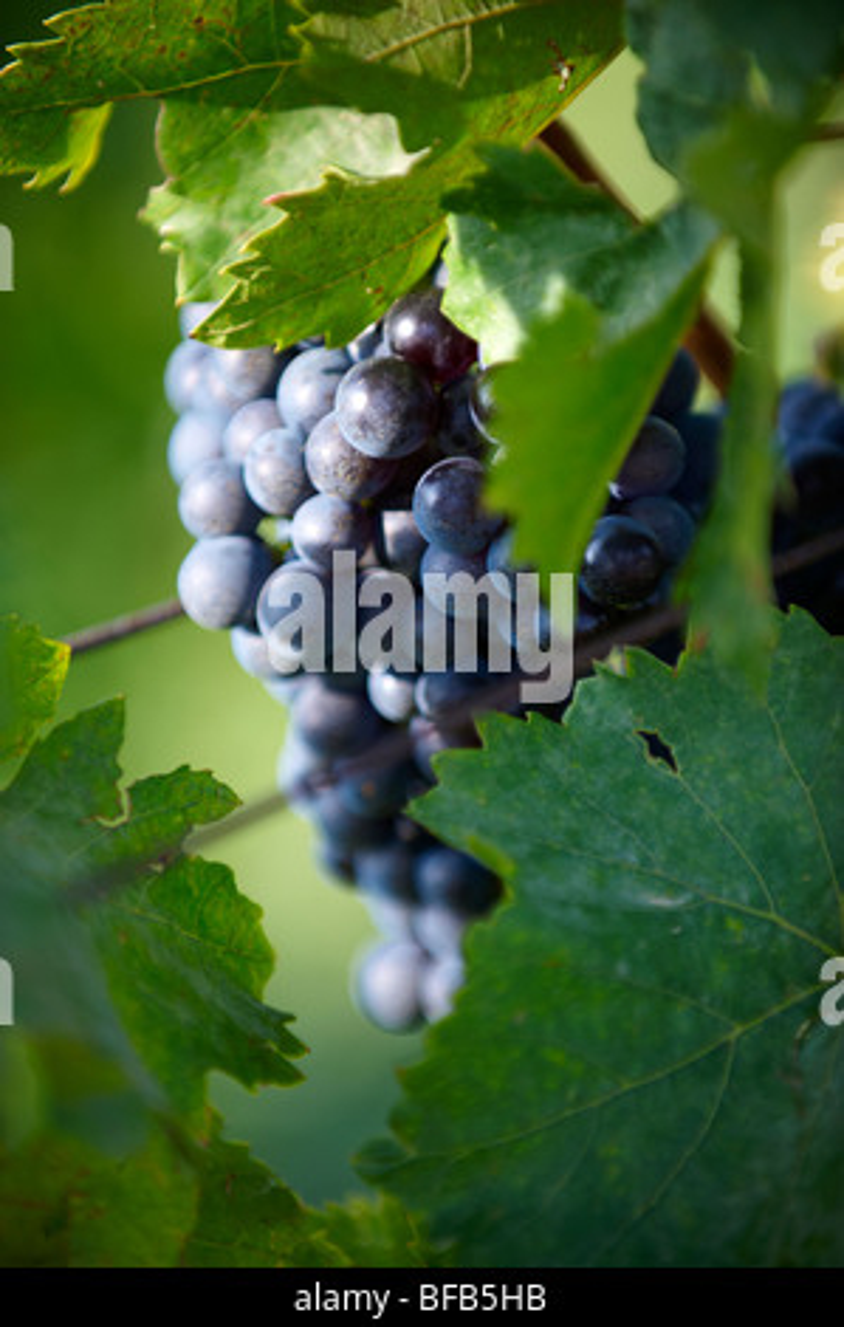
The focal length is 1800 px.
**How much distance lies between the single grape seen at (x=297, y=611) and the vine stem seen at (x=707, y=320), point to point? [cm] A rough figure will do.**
Somewhere around 8 cm.

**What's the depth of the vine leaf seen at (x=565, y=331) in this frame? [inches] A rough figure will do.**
8 in, roughly.

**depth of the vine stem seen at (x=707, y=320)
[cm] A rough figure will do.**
Roughly 30 cm from the viewpoint.

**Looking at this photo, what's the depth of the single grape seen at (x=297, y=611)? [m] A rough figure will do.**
About 0.28 m.

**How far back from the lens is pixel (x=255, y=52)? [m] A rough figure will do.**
Pixel (x=255, y=52) sits about 0.26 m away.

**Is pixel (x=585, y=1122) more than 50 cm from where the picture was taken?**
No.

